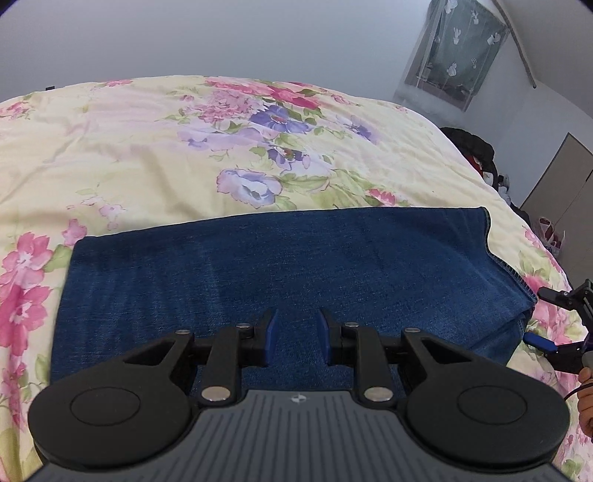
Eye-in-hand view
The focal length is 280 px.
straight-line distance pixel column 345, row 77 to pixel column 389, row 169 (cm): 160
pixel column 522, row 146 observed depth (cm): 198
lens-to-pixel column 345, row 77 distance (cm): 162
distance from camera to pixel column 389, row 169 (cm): 42
